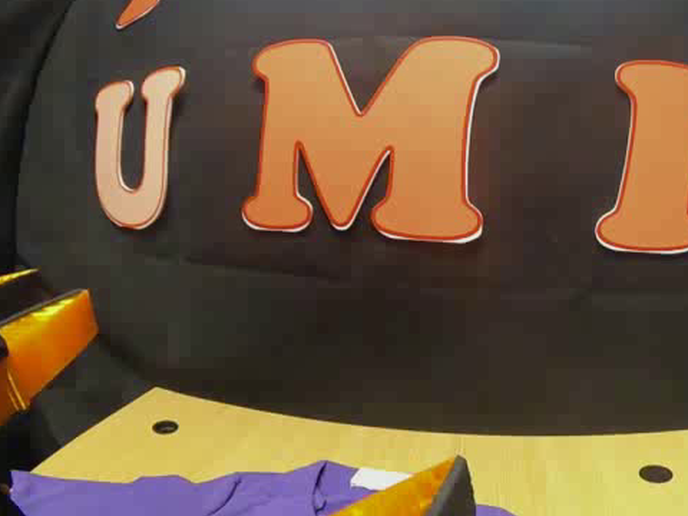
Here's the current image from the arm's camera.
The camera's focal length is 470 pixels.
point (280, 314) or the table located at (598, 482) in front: table located at (598, 482)
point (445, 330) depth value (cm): 67
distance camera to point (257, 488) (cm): 60
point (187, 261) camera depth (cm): 79
